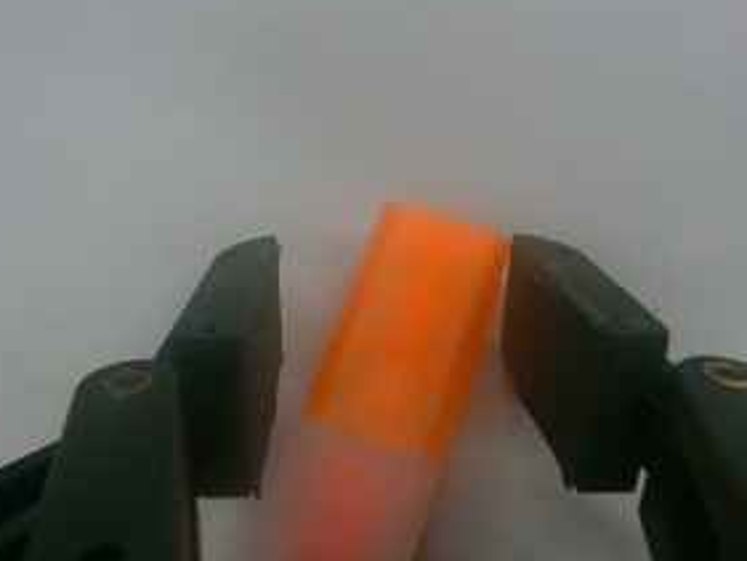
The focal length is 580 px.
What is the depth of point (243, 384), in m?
0.07
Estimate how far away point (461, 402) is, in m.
0.09
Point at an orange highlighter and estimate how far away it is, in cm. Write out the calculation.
Position in the image: (394, 378)
Edges: (307, 397), (450, 446)
Size in pixels = sqrt((450 - 307)^2 + (446 - 397)^2) = 151 px
True size: about 2.4 cm
Depth = focal length * true size / size in pixels = 580 * 2.4 / 151 = 9.2 cm
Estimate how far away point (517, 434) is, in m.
0.10
